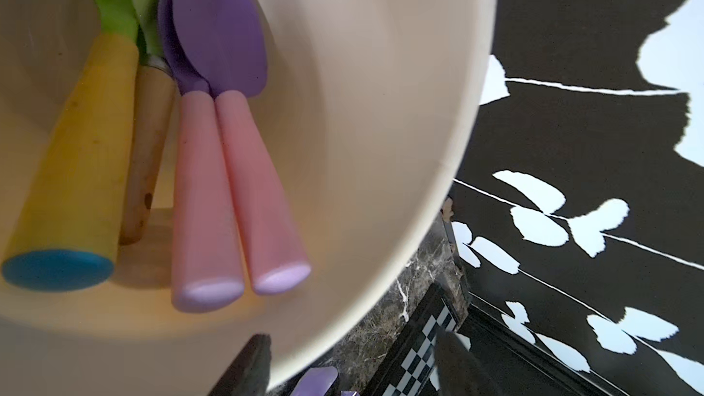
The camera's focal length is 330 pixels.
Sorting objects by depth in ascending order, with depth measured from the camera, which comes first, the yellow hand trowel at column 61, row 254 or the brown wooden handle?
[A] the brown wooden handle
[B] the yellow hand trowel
B
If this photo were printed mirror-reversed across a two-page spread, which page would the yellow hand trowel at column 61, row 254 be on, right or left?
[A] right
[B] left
A
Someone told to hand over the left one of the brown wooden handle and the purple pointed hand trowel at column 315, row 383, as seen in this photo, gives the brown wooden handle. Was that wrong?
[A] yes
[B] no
B
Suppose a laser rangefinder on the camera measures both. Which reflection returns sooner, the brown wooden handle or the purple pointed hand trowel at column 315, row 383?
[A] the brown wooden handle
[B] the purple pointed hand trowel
A
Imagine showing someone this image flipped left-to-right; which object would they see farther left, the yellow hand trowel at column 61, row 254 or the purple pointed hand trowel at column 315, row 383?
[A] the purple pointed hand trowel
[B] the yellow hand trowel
A
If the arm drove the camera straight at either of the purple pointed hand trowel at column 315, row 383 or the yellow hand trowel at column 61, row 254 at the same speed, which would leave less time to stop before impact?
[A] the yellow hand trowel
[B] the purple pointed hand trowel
A
